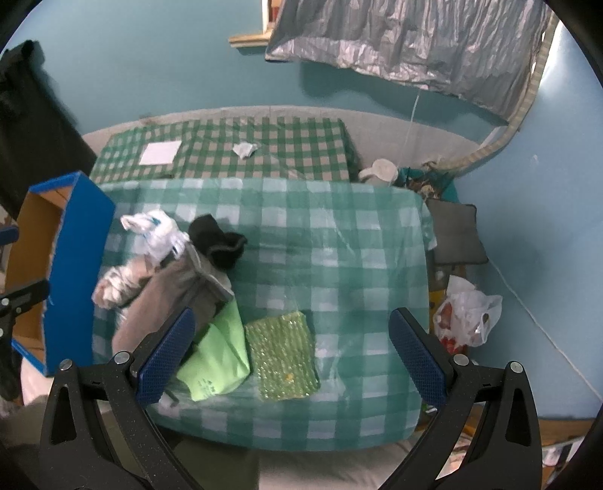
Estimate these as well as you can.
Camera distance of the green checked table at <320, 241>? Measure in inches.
12.5 in
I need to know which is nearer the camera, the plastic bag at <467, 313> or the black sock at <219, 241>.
The black sock
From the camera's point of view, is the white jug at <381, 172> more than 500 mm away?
Yes
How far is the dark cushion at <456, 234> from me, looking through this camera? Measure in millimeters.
802 mm
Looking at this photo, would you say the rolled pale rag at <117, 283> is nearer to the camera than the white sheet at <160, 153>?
Yes
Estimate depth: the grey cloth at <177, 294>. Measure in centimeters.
23.5 cm
